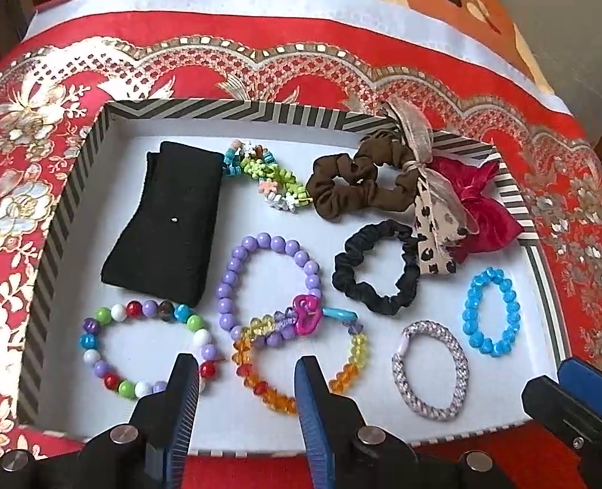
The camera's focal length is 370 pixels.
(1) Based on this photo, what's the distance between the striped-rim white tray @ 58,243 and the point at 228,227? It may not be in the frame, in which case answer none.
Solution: 10.8 centimetres
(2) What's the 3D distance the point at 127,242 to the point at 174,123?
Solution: 11.9 centimetres
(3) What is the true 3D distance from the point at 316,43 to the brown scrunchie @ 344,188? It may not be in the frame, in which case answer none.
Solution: 17.5 centimetres
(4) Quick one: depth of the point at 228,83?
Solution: 29.5 centimetres
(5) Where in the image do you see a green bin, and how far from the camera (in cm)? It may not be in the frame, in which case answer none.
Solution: none
